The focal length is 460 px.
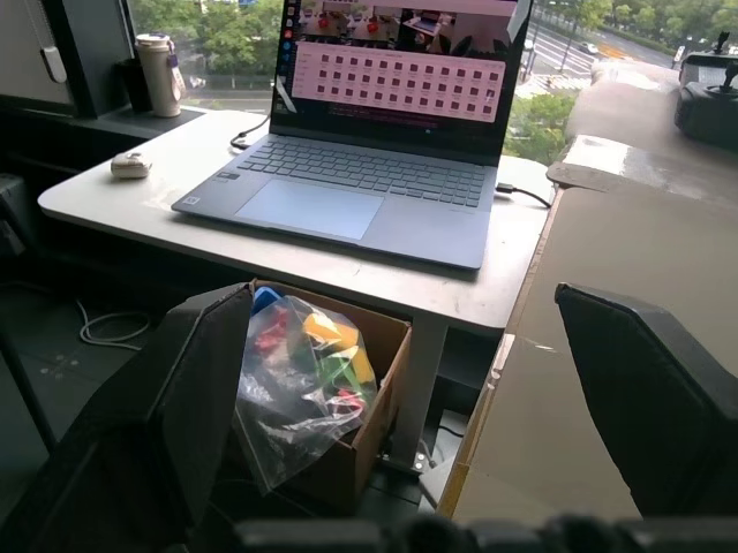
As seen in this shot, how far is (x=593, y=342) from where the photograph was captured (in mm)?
91

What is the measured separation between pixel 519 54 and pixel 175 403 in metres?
0.57

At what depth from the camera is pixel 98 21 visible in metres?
0.94

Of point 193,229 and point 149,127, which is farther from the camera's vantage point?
point 149,127

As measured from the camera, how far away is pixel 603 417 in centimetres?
8.6

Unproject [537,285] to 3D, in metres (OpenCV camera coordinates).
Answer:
(0.085, 0.004, 0.227)

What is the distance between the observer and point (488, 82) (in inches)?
20.94

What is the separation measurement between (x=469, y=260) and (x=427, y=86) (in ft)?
0.87

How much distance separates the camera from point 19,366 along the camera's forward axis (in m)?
0.60

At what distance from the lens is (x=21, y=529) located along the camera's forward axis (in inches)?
1.98

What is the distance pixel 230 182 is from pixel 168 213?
0.249 ft

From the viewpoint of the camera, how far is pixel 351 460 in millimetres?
683

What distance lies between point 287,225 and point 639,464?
39.3 cm

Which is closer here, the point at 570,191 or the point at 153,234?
the point at 570,191

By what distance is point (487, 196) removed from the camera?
1.633 feet

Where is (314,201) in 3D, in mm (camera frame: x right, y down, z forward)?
(-56, -80, 475)

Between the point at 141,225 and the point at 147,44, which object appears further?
the point at 147,44

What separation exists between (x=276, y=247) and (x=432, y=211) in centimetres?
16.3

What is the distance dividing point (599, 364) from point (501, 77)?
1.696 feet

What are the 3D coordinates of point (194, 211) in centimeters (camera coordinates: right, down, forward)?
(-17.3, -6.7, 45.5)

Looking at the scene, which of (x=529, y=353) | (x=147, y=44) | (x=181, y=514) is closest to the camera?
(x=181, y=514)

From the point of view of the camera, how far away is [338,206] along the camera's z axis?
0.47m

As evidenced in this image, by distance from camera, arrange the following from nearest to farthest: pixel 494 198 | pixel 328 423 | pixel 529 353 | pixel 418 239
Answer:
pixel 529 353 → pixel 418 239 → pixel 494 198 → pixel 328 423
